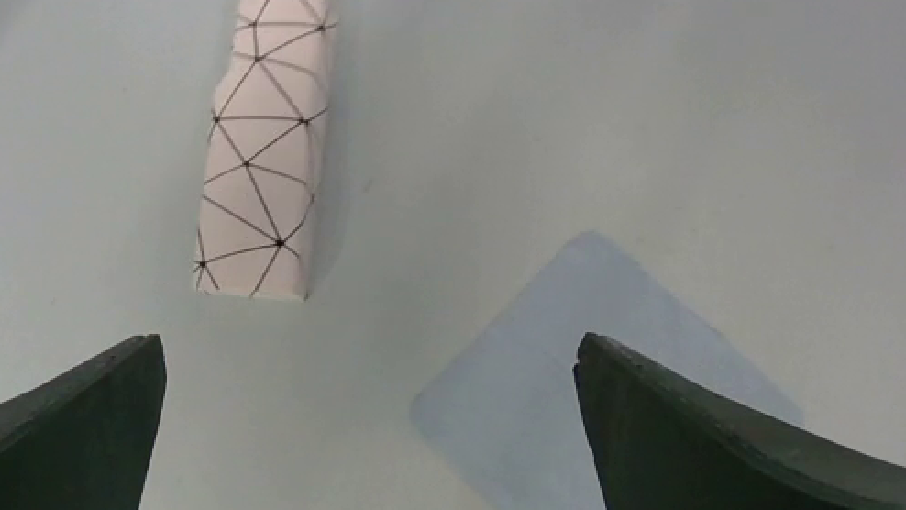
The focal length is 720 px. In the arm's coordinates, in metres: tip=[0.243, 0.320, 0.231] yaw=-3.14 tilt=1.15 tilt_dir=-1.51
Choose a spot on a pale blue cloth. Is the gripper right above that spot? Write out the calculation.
Pale blue cloth: pixel (501, 413)
Where the gripper would land: (428, 414)
Gap right in the image ≈ 0.035 m
Gap up in the image ≈ 0.000 m
Image right, in the arm's axes = (cos(yaw), sin(yaw)) = (cos(-3.14), sin(-3.14)) = (-1.000, -0.002)
Image up, in the arm's axes = (-sin(yaw), cos(yaw)) = (0.002, -1.000)
Move = gap right × image right + gap up × image up = 0.035 × (-1.000, -0.002) + 0.000 × (0.002, -1.000) = (-0.035, 0.000) m
Target = tip + move = (0.243, 0.320) + (-0.035, 0.000) = (0.208, 0.320) m
Distance to move = √((-0.035)² + 0.000²) = 0.035 m
Lined up (within 0.02 m)? 0.035 ≥ 0.02, so no
